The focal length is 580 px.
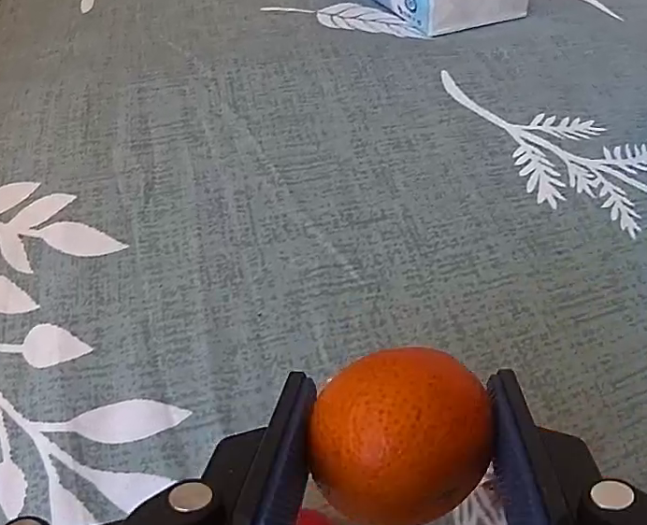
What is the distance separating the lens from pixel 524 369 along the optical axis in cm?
19.4

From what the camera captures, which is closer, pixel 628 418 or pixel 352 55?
pixel 628 418

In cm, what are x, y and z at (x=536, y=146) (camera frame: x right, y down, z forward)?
(10.6, -5.8, 27.0)

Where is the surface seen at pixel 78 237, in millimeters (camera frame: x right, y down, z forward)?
(-104, -10, 228)

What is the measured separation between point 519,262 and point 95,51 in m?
0.272

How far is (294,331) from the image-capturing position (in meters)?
0.205

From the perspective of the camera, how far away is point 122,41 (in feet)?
1.062

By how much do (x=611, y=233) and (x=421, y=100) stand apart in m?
0.121

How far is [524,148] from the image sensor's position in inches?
10.63

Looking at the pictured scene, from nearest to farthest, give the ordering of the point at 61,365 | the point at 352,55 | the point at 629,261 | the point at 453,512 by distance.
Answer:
the point at 453,512 < the point at 61,365 < the point at 629,261 < the point at 352,55

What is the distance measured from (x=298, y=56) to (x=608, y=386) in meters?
0.236

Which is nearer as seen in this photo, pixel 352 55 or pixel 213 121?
pixel 213 121

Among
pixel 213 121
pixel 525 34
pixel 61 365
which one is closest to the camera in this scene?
pixel 61 365

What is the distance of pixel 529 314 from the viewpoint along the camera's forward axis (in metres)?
0.210

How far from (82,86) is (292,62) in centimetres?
12.0

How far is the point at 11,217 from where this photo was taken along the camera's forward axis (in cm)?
23.5

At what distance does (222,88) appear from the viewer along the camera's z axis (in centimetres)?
29.2

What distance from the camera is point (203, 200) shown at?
245 mm

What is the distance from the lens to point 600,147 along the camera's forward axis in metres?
0.276

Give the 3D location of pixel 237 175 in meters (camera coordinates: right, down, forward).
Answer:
(-0.039, -0.039, 0.254)

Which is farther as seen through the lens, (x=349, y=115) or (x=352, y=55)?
(x=352, y=55)

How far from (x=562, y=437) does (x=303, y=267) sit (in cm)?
14.3

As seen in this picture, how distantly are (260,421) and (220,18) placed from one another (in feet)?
0.873
